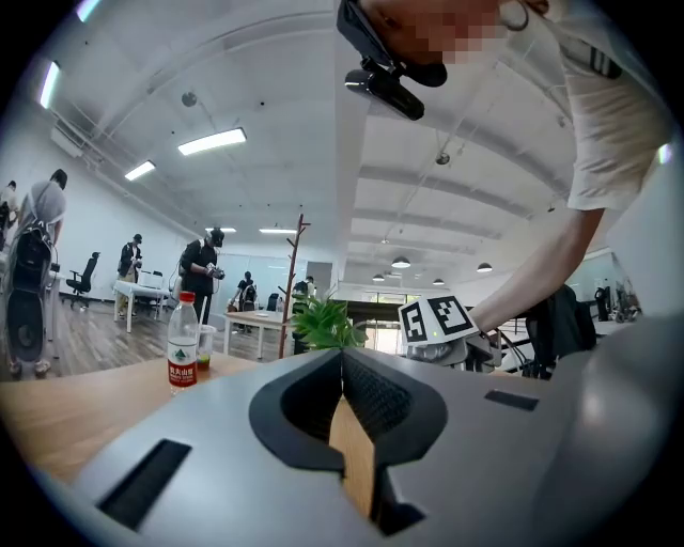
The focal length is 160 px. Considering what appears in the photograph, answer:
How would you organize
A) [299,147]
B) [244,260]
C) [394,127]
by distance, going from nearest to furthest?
[394,127] < [299,147] < [244,260]

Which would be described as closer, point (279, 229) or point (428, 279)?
point (279, 229)

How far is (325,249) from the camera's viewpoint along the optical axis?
19.697 feet

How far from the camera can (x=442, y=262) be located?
255.11 inches

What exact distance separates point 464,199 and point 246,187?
604.6cm

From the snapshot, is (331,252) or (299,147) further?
(331,252)

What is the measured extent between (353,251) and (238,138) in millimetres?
5724

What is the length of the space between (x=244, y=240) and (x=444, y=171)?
6.833m

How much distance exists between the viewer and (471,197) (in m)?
3.242

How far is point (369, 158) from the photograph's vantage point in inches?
117.30

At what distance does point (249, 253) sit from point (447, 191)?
673.6cm

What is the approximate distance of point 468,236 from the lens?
5095mm

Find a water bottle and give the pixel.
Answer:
(184, 341)

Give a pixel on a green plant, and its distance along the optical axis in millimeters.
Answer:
[325,322], 401 millimeters

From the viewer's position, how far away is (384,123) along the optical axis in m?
2.112

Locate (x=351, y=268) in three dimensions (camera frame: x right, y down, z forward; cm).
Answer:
(47.5, -11.4, 705.0)

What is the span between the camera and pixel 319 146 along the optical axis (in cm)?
272.3

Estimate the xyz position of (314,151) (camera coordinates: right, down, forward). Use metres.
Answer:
(-0.519, -2.453, 2.830)

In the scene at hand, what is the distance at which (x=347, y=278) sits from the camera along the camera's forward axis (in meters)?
6.984
